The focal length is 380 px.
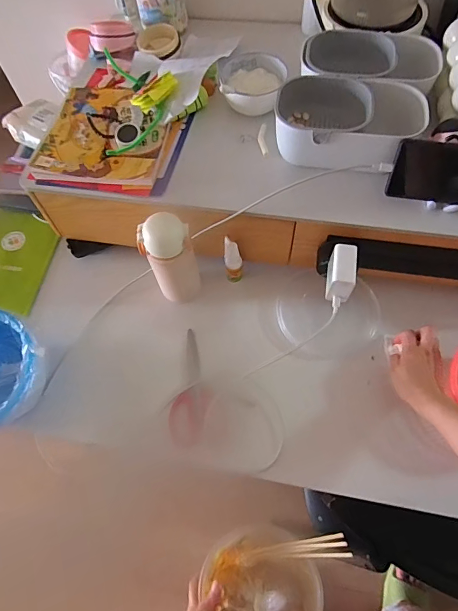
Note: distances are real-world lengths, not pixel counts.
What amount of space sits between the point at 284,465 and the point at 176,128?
0.574m

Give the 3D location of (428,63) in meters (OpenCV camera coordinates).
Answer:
(0.313, -0.379, 0.612)

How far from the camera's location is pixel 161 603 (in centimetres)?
113.9

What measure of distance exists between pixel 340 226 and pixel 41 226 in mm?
595

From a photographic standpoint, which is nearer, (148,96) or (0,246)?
(148,96)

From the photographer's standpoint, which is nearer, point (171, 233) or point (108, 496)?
point (171, 233)

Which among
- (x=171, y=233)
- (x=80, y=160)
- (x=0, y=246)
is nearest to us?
(x=171, y=233)

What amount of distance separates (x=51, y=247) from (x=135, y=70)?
0.376 meters

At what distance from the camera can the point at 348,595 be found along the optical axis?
1.107m

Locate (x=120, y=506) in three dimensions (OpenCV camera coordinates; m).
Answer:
(-0.366, 0.678, 1.268)

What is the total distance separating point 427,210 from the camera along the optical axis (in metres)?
0.562

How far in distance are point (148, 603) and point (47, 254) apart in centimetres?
108.5

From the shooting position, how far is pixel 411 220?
58.5 cm

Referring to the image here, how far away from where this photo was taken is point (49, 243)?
78.2 cm

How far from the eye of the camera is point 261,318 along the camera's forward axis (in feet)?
2.227

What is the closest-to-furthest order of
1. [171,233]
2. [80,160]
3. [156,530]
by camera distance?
[171,233] < [80,160] < [156,530]

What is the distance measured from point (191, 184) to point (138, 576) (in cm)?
120.9

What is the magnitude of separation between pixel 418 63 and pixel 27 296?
0.795 metres

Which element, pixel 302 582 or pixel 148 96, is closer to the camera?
pixel 302 582

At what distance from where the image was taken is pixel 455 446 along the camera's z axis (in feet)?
1.524

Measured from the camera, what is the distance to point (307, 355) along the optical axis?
62.3cm

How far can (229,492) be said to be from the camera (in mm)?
1179

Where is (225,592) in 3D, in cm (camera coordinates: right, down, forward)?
(-0.5, 41.7, 54.0)
